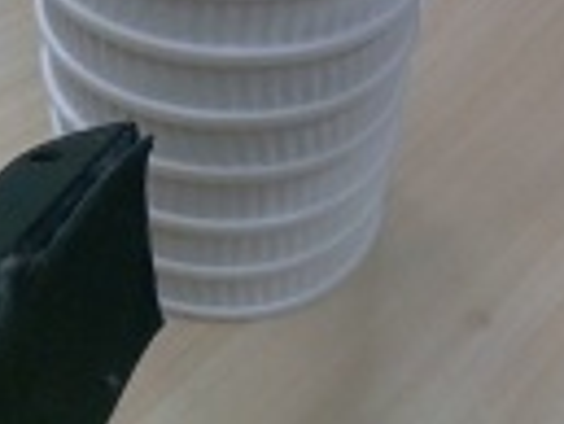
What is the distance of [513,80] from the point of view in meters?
0.287

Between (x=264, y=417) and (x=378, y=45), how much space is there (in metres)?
0.083

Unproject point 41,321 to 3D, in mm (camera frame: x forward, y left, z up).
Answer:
(77, 18, -8)

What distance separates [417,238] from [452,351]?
0.034 m

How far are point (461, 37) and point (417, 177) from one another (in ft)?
0.219

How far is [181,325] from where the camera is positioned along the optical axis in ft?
0.730

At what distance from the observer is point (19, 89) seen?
0.888ft

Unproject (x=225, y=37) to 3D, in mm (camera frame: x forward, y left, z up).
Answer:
(163, 9, 30)

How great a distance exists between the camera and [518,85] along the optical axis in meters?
0.285

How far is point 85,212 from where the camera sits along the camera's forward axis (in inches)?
3.26

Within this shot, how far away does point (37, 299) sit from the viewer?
2.99 inches

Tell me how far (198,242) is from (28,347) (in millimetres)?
129

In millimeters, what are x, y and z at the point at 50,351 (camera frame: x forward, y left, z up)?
(78, 18, -11)

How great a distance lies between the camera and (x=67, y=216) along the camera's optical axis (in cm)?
8.2

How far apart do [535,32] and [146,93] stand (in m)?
0.172

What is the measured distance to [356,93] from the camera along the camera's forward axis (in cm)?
18.3

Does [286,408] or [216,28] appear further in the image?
[286,408]

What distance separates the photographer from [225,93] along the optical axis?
17.3 centimetres

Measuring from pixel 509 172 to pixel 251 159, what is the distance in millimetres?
101
